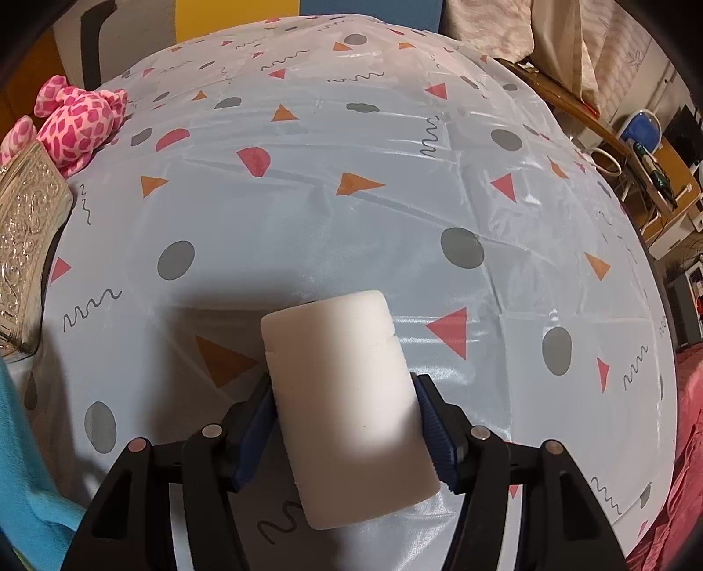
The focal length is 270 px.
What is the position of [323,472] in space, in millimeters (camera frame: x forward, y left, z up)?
(87, 8, -62)

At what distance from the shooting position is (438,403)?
9.0 centimetres

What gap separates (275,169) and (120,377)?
0.17m

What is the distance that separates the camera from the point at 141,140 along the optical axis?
18.0 centimetres

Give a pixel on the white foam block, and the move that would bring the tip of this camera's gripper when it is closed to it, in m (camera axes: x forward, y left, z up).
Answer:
(347,404), offset (-0.033, 0.000, 0.000)

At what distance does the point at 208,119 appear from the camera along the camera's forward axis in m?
0.19

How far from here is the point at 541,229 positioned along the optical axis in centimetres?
16.3

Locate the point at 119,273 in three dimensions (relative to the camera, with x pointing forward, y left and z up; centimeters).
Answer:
(13.2, 15.0, 2.2)

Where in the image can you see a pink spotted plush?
[79, 119]

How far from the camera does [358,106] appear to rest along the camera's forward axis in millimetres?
199

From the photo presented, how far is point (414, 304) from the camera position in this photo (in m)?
0.14

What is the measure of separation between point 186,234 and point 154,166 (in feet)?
0.34

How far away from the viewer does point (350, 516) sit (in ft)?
0.26

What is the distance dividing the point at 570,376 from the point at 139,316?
0.27m

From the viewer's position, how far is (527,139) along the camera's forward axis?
0.637 feet

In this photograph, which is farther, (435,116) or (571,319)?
(435,116)

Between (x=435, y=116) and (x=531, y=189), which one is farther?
(x=435, y=116)

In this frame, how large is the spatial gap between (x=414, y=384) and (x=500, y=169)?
0.629ft

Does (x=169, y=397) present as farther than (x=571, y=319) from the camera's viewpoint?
No
